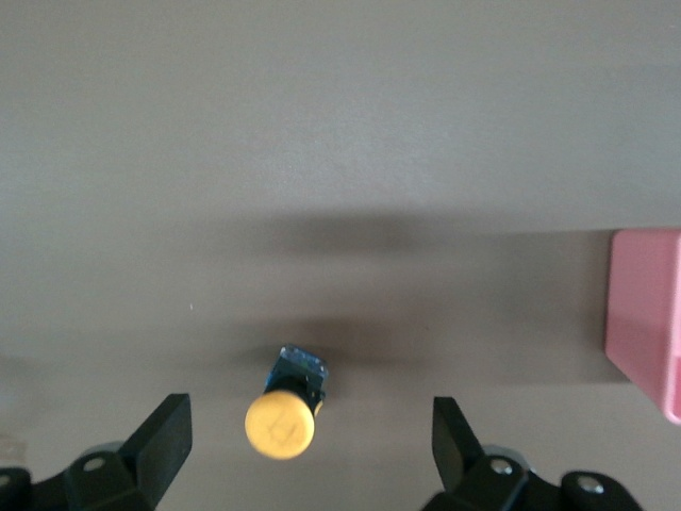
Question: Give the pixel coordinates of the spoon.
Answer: I can't find the spoon in this picture.

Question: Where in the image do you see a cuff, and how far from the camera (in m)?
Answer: I can't see the cuff here.

Question: Find the yellow button and give the pixel.
Answer: (281,423)

Question: Find: distance between gripper tips and the pink box. I need it in m. Tell me briefly.
Answer: Roughly 0.207 meters.

